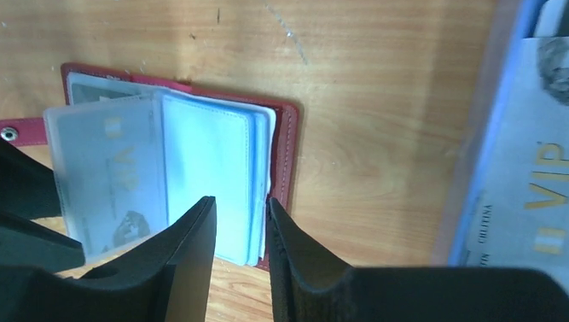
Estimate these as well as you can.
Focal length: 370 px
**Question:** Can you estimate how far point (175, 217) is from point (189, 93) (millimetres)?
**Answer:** ~76 millimetres

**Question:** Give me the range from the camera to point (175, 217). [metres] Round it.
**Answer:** ~0.22 metres

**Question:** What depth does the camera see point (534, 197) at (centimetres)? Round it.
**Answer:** ~15 centimetres

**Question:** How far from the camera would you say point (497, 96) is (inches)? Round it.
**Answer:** ~5 inches

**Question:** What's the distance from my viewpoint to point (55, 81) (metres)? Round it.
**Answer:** ~0.23 metres

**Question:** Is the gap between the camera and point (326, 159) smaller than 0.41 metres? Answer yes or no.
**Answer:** yes

